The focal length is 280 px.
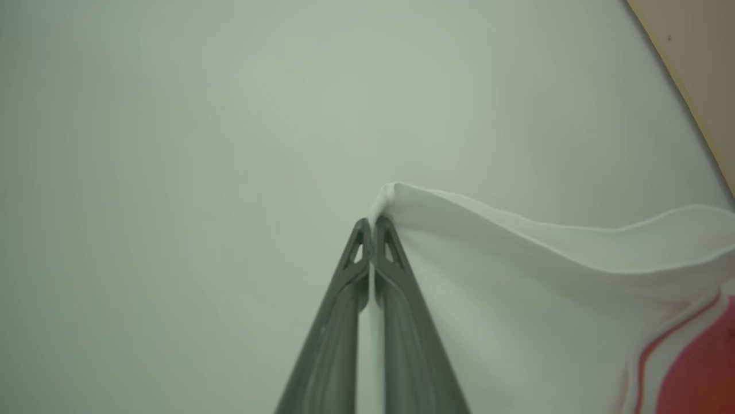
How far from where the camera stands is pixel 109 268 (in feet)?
1.248

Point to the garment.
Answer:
[517, 298]

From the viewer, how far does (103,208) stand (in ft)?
1.267

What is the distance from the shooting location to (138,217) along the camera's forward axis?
1.287 feet

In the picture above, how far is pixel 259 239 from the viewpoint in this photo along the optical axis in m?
0.429
